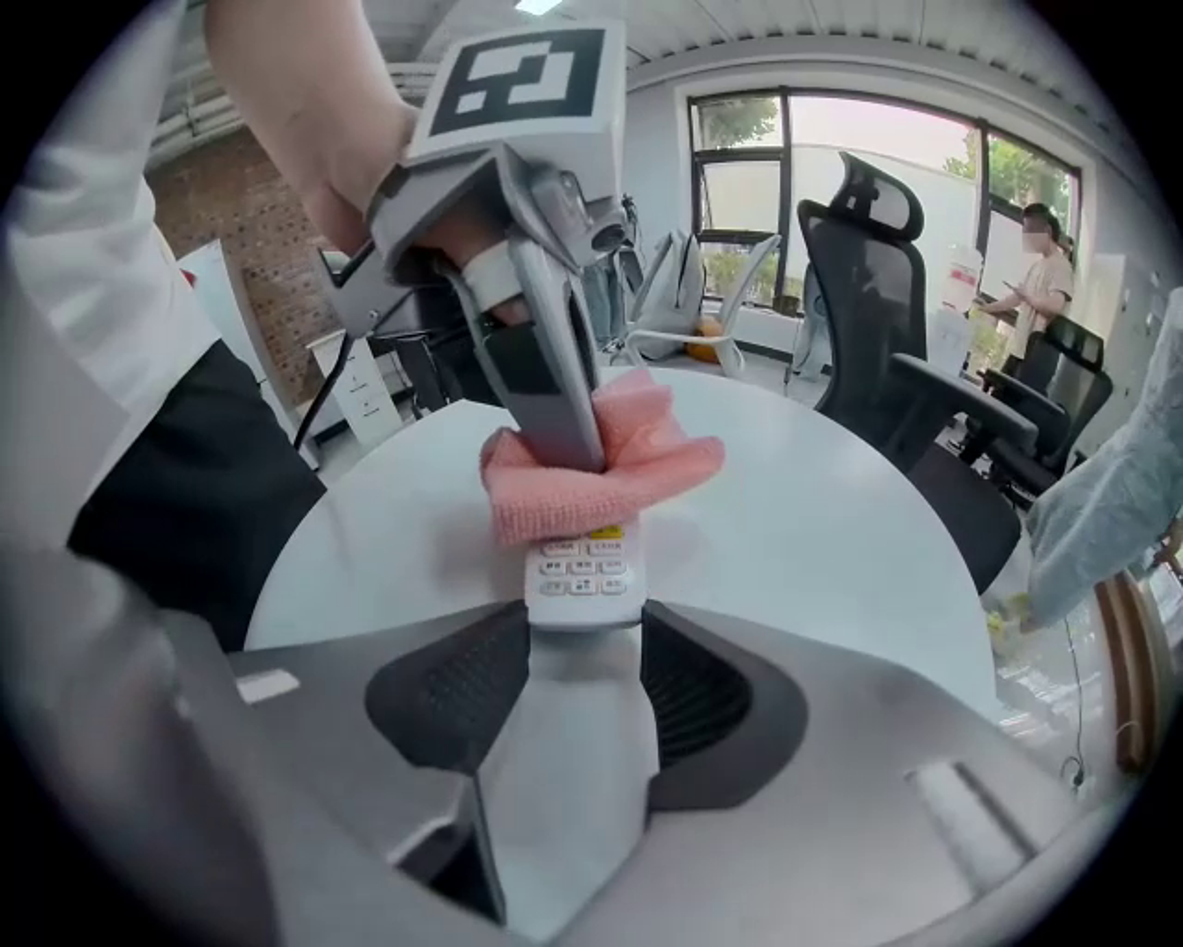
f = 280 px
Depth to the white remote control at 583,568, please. 10.0 cm
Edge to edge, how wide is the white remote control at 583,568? 4.4 cm
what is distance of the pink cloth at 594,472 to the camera 12.9 cm
